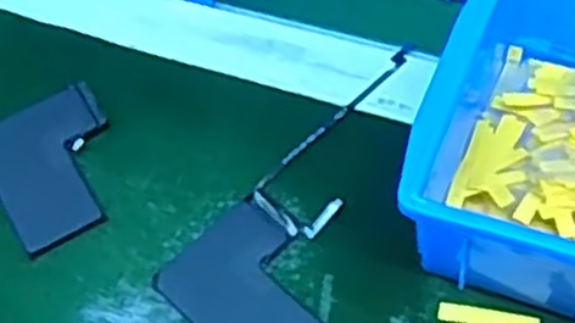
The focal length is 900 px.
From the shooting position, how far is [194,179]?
413 mm

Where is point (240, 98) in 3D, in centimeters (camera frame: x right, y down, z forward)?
(-2.2, -3.0, 42.9)

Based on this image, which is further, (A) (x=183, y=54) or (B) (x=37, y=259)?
(A) (x=183, y=54)

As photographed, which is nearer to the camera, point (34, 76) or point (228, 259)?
point (228, 259)

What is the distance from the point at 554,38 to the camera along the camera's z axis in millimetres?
415

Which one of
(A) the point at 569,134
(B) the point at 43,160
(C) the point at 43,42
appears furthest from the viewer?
(C) the point at 43,42

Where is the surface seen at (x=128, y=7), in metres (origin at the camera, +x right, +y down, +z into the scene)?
(-0.085, -0.082, 0.485)

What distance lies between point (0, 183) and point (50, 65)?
71 mm

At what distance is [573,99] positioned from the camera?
382mm

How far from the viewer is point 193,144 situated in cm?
42.3

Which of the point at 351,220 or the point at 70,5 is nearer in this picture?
the point at 351,220

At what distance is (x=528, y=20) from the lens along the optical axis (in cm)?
41.2

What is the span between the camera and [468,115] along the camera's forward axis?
1.300ft

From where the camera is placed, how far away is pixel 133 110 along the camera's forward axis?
0.436 meters

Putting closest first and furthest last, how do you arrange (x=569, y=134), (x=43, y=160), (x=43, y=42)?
(x=569, y=134), (x=43, y=160), (x=43, y=42)

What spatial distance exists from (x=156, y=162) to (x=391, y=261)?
0.120m

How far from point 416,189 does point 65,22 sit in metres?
0.243

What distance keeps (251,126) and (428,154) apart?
0.114 metres

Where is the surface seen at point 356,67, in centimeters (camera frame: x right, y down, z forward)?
(3.4, -4.6, 44.0)

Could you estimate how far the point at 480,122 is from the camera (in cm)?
39.2

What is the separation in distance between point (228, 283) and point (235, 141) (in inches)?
2.87

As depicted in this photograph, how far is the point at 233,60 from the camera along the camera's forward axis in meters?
0.443

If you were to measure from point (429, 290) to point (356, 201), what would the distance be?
5.2cm
